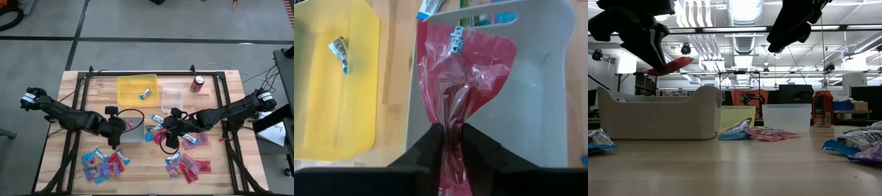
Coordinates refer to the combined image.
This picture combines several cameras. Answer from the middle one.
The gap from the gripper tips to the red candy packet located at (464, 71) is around 3.7 cm.
